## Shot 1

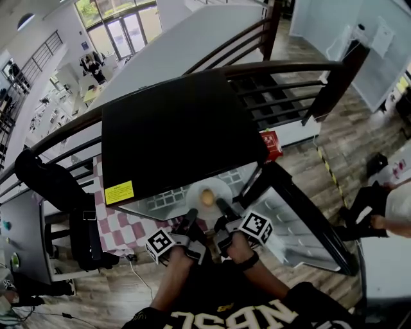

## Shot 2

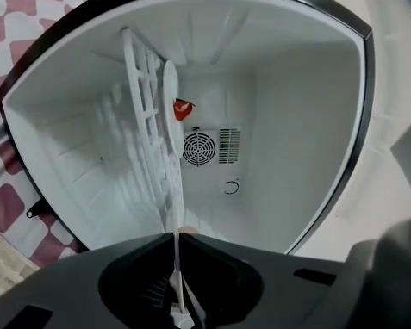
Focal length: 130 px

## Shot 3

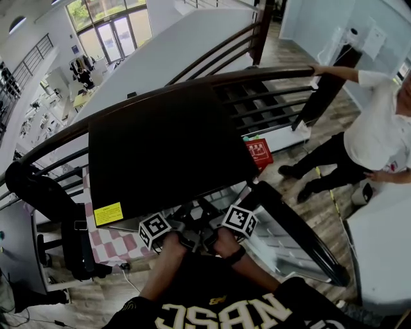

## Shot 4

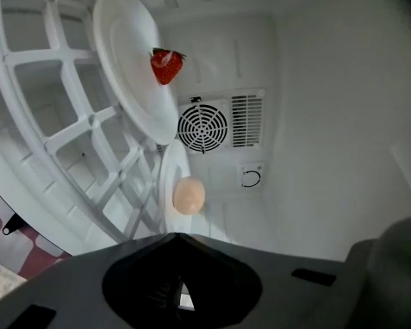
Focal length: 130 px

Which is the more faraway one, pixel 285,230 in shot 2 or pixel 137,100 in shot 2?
pixel 285,230 in shot 2
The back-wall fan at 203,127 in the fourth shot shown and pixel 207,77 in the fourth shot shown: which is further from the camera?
back-wall fan at 203,127 in the fourth shot shown
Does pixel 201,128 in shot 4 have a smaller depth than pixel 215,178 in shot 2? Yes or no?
yes
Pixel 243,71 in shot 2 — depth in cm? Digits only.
23.3
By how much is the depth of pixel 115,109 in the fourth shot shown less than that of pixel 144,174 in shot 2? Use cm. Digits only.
27.4
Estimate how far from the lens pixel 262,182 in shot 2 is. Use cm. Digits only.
27.2
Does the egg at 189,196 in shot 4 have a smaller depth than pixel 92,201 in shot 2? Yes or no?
yes
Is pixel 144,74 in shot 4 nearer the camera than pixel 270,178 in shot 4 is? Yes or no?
yes
